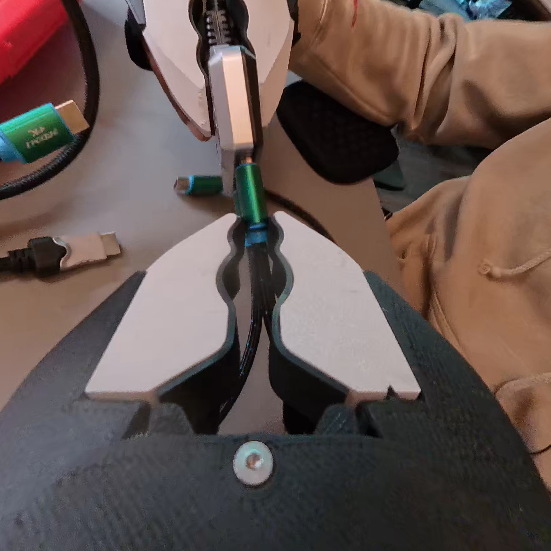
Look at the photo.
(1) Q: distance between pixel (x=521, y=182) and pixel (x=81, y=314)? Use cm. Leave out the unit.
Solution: 39.1
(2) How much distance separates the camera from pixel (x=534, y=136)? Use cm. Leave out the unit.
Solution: 31.8
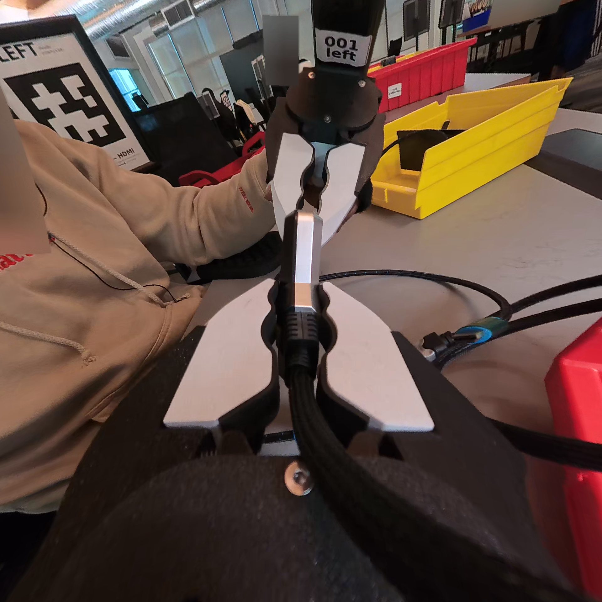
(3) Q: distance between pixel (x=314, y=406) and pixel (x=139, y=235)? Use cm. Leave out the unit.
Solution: 44.3
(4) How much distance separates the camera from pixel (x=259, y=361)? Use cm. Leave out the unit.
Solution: 8.0
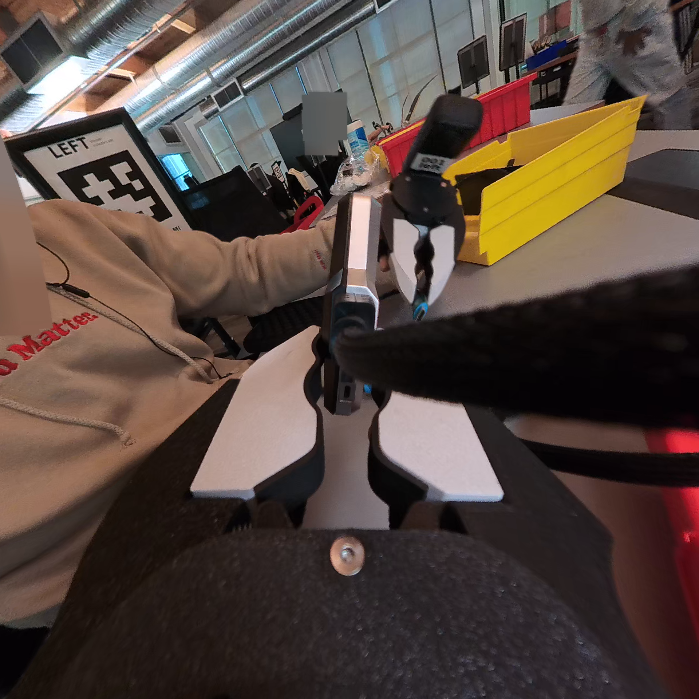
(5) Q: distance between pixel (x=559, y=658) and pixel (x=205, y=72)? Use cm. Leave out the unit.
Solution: 725.5
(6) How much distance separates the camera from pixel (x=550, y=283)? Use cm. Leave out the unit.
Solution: 32.5
